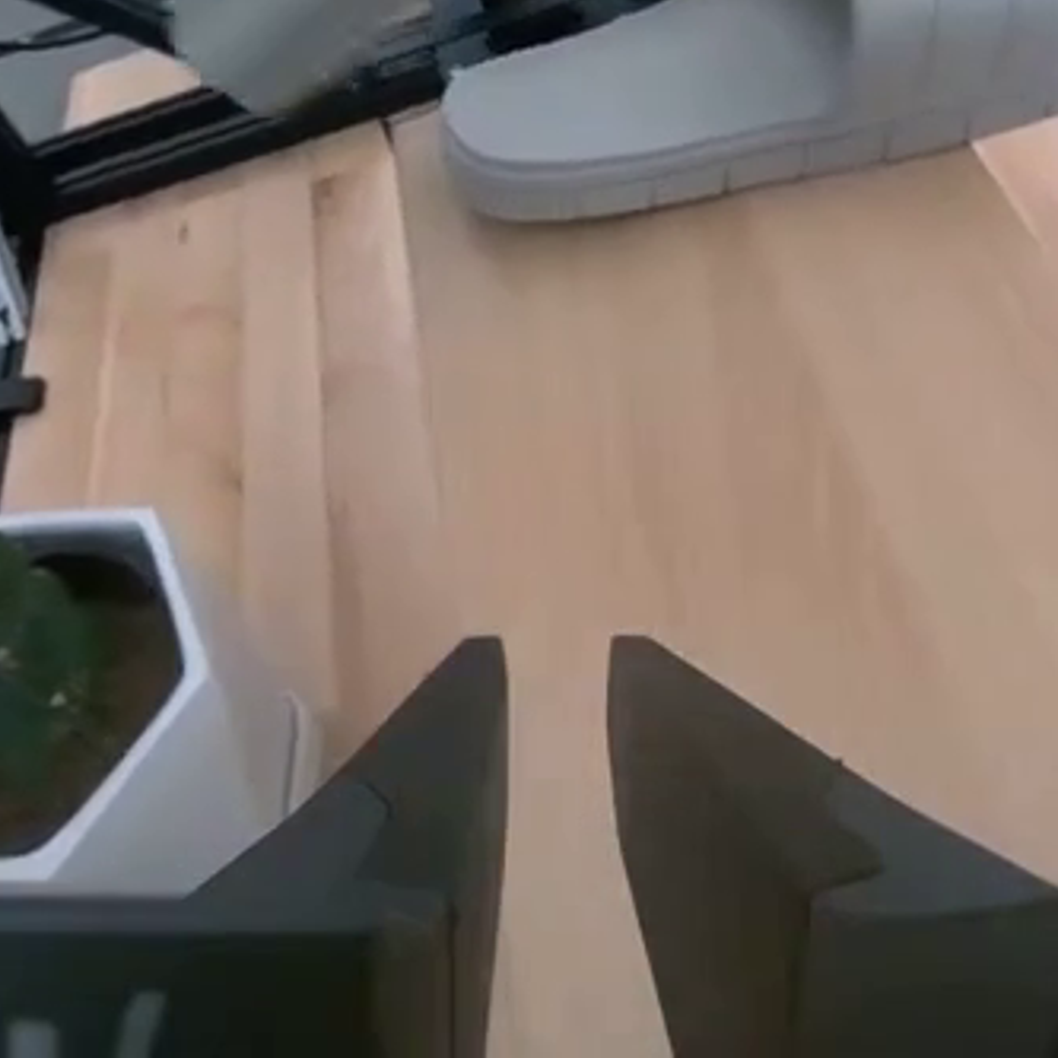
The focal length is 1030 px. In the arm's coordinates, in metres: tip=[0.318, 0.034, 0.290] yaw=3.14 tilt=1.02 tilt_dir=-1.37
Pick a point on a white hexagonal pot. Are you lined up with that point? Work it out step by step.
White hexagonal pot: at (214, 773)
Where the gripper would land if lowered straight down: (776, 1052)
Offset right in the image ≈ -0.160 m
Offset up in the image ≈ 0.075 m
Image right, in the arm's axes = (cos(yaw), sin(yaw)) = (cos(3.14), sin(3.14)) = (-1.000, 0.002)
Image up, in the arm's axes = (-sin(yaw), cos(yaw)) = (-0.002, -1.000)
Move = offset right · image right + offset up · image up = -0.160 · (-1.000, 0.002) + 0.075 · (-0.002, -1.000) = (0.160, -0.075) m
New position = tip + move = (0.318, 0.034) + (0.160, -0.075) = (0.478, -0.041) m
Distance to move = √(0.160² + (-0.075)²) = 0.177 m
Lined up (within 0.02 m)? 0.177 ≥ 0.02, so no
